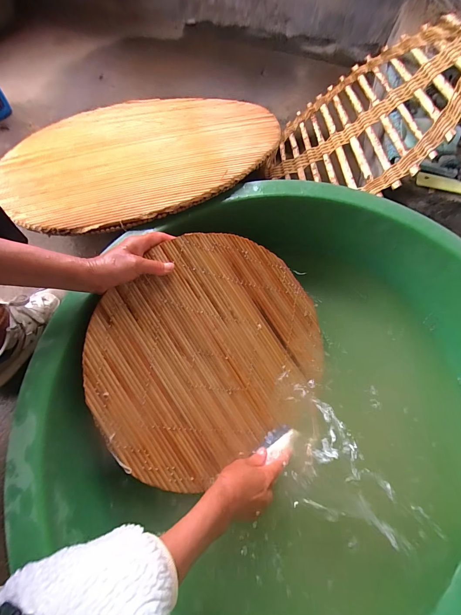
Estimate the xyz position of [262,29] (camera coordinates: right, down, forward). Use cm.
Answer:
(11.3, -99.0, 102.2)

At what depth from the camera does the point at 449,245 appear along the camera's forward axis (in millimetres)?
481

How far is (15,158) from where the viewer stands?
68.2cm

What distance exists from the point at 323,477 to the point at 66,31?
1.51 meters

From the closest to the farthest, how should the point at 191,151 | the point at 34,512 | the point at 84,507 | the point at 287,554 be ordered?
the point at 34,512, the point at 84,507, the point at 287,554, the point at 191,151

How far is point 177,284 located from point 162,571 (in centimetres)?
32.6

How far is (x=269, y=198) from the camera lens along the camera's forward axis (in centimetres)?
51.6

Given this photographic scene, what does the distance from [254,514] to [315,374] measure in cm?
23.3

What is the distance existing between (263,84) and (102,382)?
1.19 meters

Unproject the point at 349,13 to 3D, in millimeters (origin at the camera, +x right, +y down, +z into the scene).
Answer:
(380, -940, 915)

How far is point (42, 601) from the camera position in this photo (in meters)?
0.20

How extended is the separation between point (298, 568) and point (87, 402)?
366mm

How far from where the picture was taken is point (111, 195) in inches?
20.26

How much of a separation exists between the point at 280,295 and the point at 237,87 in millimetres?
987

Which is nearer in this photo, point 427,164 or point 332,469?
point 332,469

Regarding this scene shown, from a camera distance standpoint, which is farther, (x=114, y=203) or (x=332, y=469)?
(x=114, y=203)

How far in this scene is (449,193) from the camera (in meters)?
0.53

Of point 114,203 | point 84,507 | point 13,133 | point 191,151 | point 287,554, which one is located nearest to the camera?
point 84,507

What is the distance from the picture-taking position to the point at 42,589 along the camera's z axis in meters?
0.21

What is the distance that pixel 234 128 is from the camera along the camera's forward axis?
652 millimetres

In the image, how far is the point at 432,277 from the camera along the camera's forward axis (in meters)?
0.53

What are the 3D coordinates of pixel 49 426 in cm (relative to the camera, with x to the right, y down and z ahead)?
(-22.6, 14.9, 35.8)

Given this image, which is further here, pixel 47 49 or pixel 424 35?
pixel 47 49
